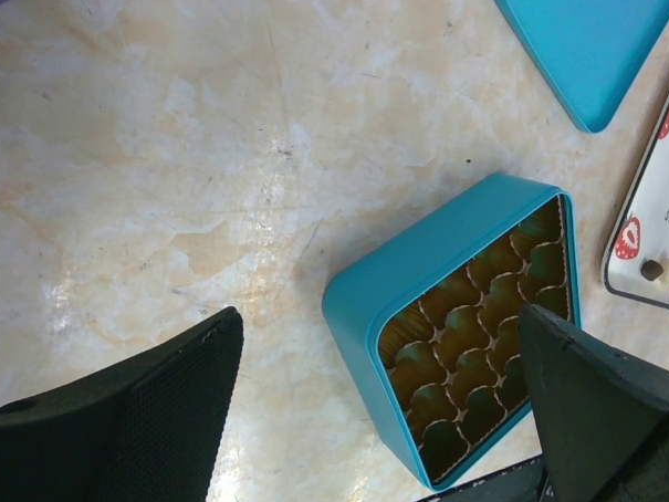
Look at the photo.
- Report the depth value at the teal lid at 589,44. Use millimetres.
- 364 millimetres
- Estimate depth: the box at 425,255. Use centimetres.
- 29.3 centimetres
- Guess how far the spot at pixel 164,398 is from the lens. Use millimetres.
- 98 millimetres
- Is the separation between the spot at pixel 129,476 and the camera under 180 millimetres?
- Yes
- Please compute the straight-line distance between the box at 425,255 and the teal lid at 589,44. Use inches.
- 9.3 inches
